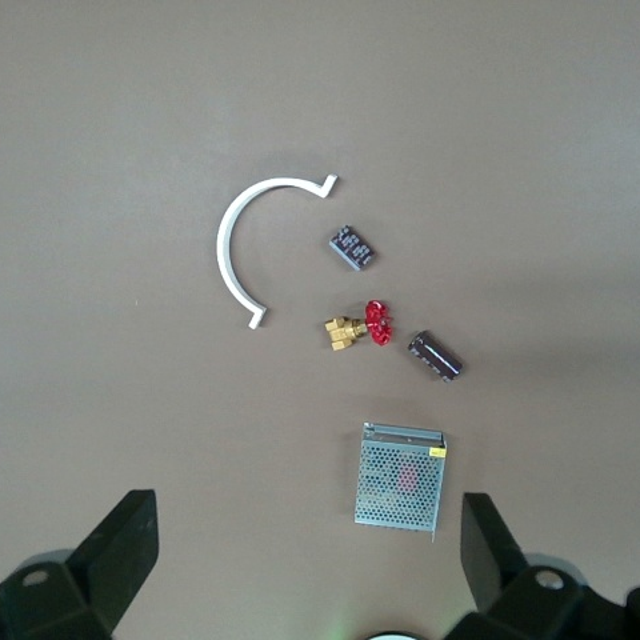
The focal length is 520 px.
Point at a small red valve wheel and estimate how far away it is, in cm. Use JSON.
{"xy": [378, 320], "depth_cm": 57.4}
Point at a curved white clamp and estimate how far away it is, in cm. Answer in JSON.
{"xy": [320, 190], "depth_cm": 57.2}
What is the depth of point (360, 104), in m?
0.574
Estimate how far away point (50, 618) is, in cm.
8.9
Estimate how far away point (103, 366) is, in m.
0.661
